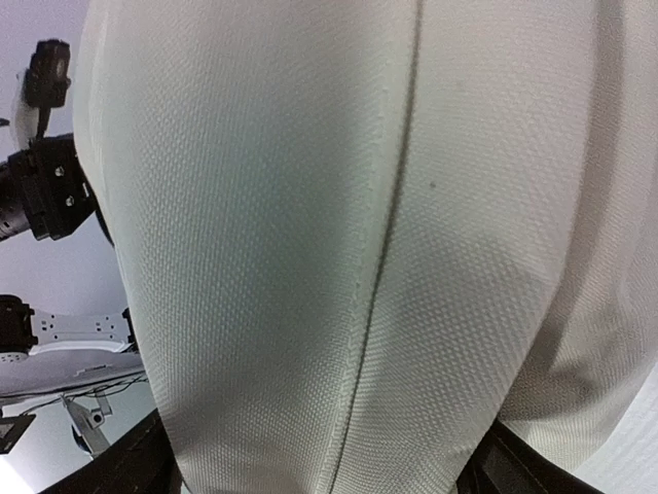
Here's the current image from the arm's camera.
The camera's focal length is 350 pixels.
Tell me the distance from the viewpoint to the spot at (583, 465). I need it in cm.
10.9
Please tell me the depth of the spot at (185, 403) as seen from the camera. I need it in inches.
3.2
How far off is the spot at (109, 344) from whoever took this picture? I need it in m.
0.539
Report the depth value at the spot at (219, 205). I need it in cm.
7.8
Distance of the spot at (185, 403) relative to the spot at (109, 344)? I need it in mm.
586
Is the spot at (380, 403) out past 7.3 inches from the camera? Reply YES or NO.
NO.
